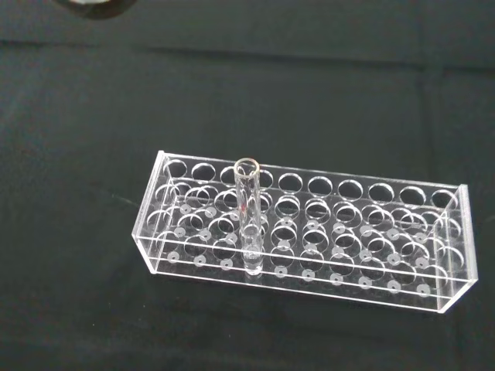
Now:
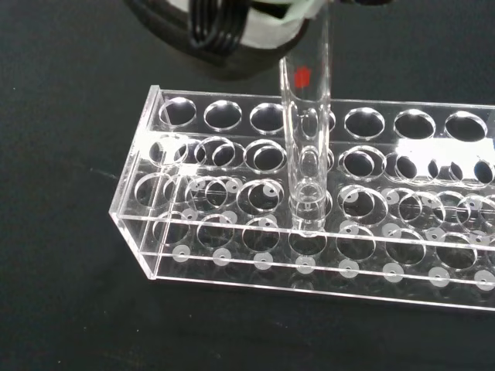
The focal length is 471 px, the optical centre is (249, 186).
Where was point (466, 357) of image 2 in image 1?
[346, 330]
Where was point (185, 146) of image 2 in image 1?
[179, 191]
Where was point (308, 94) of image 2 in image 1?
[246, 182]
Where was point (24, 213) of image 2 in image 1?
[67, 225]
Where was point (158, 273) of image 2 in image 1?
[157, 270]
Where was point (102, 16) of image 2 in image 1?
[121, 74]
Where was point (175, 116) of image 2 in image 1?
[174, 171]
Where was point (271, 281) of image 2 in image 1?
[231, 278]
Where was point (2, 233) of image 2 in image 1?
[52, 237]
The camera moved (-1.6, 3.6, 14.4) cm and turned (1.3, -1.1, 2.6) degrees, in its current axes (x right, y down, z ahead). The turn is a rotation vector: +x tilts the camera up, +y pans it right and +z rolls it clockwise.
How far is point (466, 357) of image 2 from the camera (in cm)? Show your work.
Same point in image 1: (346, 330)
Lens distortion: small
With the camera's turn undone = (346, 330) rotated by (-1.3, 1.1, -2.6) degrees = (363, 338)
Parallax in x = 363 − 466 = -103 px
Pixels from centre = 363 − 249 = 114 px
Depth = (focal length × move right − pixels from centre × move ahead) ÷ parallax = (471 × (-1.6) − 114 × 14.4) ÷ (-103) = (-753.6 − 1641.6) ÷ (-103) = -2395.2 ÷ (-103) = 23.3 cm
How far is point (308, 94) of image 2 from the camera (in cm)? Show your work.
Same point in image 1: (246, 182)
Lens distortion: small
With the camera's turn undone = (246, 182) rotated by (-1.3, 1.1, -2.6) degrees = (255, 193)
Parallax in y = 193 − 94 = 99 px
Pixels from centre = 193 − 186 = 7 px
Depth = (focal length × move down − pixels from centre × move ahead) ÷ parallax = (471 × 3.6 − 7 × 14.4) ÷ 99 = (1695.6 − 100.8) ÷ 99 = 1594.8 ÷ 99 = 16.1 cm
